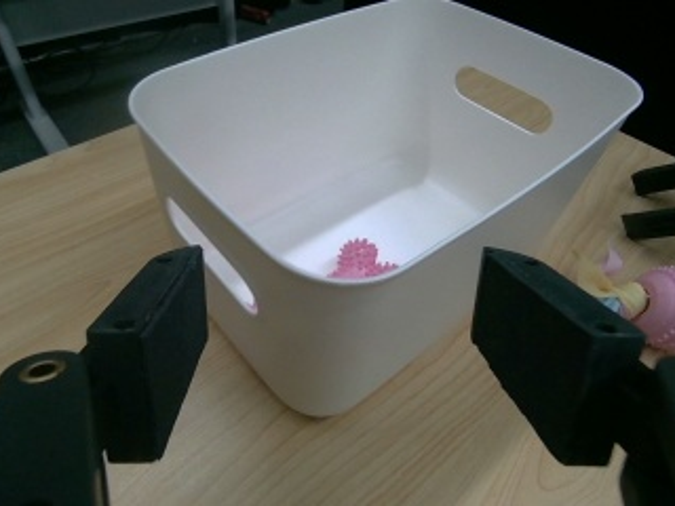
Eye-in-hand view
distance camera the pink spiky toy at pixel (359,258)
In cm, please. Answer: 32.5 cm
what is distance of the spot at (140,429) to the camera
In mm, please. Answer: 69 mm
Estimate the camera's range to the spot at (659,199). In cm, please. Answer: 45.7 cm
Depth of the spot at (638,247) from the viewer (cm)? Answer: 40.7 cm
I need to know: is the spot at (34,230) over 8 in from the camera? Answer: yes
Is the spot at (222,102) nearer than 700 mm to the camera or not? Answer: yes
